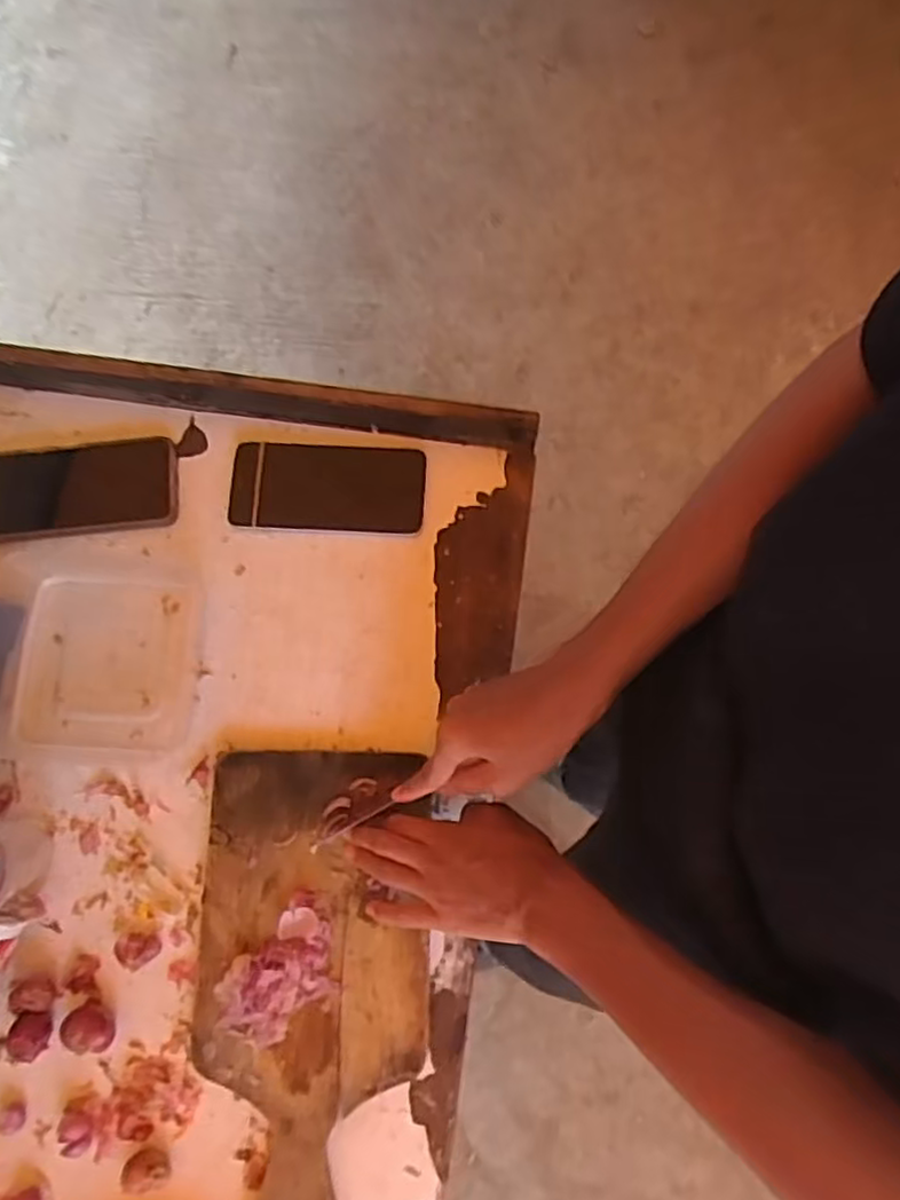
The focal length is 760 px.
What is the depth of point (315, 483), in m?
0.630
